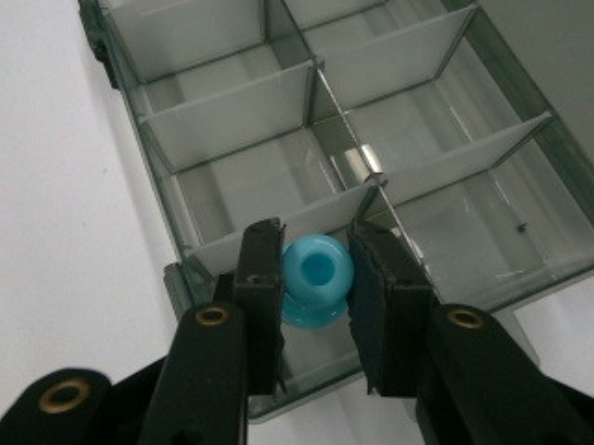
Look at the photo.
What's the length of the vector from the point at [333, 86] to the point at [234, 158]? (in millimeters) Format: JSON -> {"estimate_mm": 50}
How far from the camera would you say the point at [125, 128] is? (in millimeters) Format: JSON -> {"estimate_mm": 176}
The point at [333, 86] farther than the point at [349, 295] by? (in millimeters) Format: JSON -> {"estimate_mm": 58}
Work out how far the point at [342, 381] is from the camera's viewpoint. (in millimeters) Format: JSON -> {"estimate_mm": 109}
